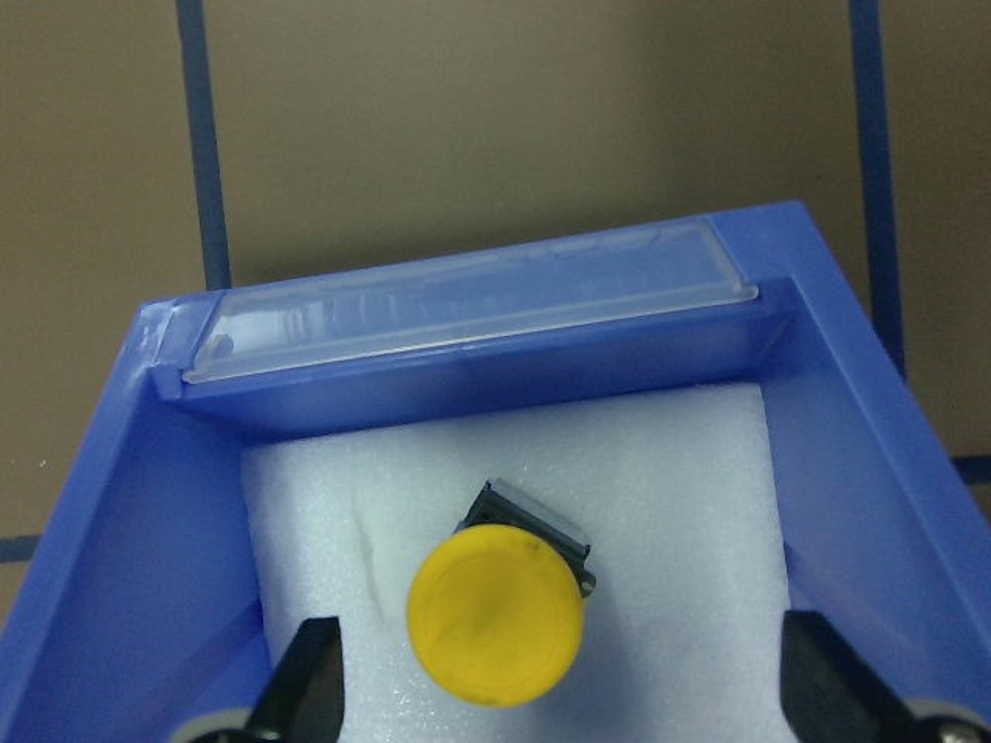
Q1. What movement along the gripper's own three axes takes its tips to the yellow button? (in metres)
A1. 0.014 m left, 0.009 m up, 0.008 m back

